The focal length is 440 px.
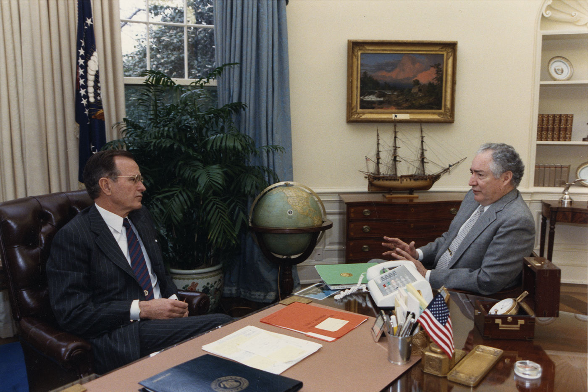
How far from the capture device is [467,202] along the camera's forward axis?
2.89 meters

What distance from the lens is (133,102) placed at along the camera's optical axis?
4441 mm

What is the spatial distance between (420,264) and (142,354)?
5.07ft

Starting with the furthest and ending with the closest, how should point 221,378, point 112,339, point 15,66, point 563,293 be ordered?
point 563,293 → point 15,66 → point 112,339 → point 221,378

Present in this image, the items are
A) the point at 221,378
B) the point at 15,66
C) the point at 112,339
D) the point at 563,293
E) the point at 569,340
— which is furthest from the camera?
the point at 563,293

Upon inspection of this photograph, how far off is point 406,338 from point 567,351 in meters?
0.61

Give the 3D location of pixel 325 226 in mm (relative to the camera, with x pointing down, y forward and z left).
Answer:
(257, 3736, -266)

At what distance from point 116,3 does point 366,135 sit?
2800 millimetres

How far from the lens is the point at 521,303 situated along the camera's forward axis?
170 centimetres

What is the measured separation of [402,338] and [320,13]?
413cm

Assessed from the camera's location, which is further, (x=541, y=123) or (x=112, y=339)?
(x=541, y=123)

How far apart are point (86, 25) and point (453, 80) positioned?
3.70 metres

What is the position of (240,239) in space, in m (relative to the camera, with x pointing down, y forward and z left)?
(0.44, 4.47, 0.54)

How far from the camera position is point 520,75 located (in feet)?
16.3

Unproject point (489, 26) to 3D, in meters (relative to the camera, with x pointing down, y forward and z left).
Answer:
(-1.89, 4.91, -2.19)

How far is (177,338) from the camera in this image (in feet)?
7.07

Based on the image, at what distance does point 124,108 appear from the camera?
4125 mm

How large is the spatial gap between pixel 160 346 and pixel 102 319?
0.31 meters

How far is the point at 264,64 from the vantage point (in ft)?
14.3

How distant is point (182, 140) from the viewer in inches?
146

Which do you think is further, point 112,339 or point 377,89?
point 377,89

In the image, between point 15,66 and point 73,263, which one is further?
point 15,66

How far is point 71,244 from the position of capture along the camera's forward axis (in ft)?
7.01
